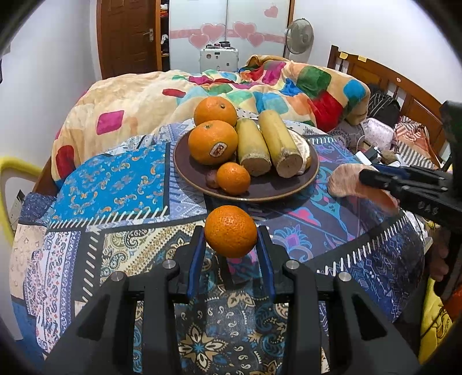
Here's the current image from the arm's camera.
[request] Is the small orange @ (230, 231) too wide for gripper fingers that max out at 20 millimetres?
[reply] Yes
[request] Down or up in the picture: which way must the fan @ (296, 39) go to end up at the small orange @ (230, 231)?
[reply] down
[request] If the robot picked up the fan @ (296, 39) and set it down at the small orange @ (230, 231), would the object move farther from the camera or closer to the camera?
[reply] closer
[request] Imagine the robot picked up the round dark-brown ceramic plate @ (265, 188) and placed it at the small orange @ (230, 231). Would it have moved the object closer to the camera or farther from the camera?
[reply] closer
